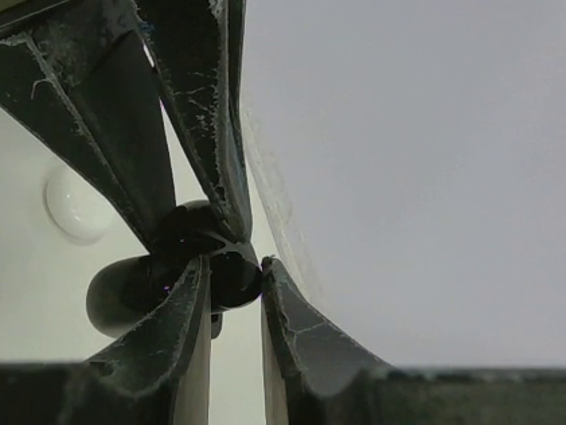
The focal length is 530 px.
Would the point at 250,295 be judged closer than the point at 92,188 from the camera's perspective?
Yes

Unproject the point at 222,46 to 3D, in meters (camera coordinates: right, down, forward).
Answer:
(-0.014, -0.037, 0.116)

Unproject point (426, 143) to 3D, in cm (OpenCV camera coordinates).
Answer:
(14.0, -6.8, 52.3)

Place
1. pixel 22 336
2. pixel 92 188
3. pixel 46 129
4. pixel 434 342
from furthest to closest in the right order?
pixel 434 342, pixel 92 188, pixel 22 336, pixel 46 129

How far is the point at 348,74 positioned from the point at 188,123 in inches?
17.43

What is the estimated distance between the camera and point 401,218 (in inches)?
21.27

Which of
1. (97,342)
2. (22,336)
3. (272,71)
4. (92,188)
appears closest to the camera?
(22,336)

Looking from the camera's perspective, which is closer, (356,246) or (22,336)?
(22,336)

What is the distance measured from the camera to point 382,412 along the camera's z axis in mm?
35

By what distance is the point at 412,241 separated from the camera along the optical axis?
538mm

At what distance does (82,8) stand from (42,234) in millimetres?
209

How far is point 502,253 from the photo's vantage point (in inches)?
19.97

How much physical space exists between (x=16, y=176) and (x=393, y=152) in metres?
0.36

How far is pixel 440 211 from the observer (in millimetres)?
525

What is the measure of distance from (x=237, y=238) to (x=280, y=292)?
0.04 metres

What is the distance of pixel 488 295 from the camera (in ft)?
1.69

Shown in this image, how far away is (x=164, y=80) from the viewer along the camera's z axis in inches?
4.79

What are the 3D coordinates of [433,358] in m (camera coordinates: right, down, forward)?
(0.152, 0.148, 0.543)

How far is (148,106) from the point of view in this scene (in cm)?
15.3

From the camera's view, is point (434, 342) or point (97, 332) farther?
point (434, 342)

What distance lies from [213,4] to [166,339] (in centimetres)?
7.0

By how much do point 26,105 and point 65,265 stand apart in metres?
0.21

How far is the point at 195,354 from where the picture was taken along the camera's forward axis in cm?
8.1
